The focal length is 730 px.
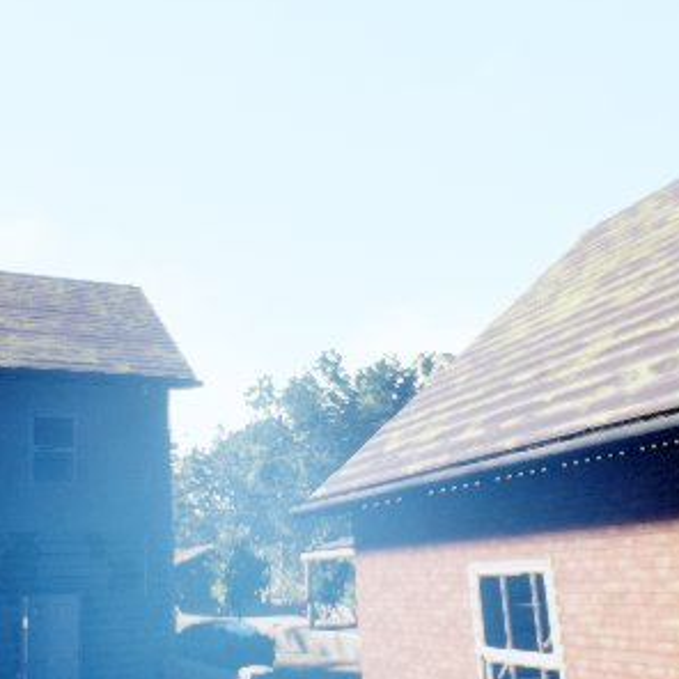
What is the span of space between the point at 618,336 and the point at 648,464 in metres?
1.84

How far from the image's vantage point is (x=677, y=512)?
5024 millimetres

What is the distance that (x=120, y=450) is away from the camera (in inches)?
618

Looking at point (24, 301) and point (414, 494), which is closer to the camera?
point (414, 494)

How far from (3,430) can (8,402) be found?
1.99 ft

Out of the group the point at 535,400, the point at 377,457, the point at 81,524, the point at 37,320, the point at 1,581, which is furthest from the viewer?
the point at 37,320

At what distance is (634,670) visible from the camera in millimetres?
5125

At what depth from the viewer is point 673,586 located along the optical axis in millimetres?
4974

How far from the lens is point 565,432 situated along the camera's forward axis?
5601 mm

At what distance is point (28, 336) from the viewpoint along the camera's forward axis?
54.7 ft

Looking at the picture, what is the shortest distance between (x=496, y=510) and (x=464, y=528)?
1.58ft

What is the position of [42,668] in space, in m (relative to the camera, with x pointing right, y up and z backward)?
(-5.91, -6.57, -13.36)

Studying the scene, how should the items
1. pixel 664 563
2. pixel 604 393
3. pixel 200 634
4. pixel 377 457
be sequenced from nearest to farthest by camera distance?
pixel 664 563 → pixel 604 393 → pixel 377 457 → pixel 200 634

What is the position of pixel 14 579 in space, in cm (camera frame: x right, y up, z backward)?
(-660, -489, -1379)

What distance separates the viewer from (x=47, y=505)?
14553 millimetres

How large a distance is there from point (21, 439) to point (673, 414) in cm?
1332

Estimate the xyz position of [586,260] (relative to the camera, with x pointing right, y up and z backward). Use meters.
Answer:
(3.36, 1.01, -10.93)

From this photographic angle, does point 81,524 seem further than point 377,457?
Yes

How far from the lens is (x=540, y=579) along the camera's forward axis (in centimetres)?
960

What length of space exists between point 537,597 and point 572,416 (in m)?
4.67

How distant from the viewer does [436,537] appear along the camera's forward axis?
7.18 meters

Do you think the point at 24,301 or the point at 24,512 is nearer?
the point at 24,512

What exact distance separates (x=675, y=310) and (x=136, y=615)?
12464mm
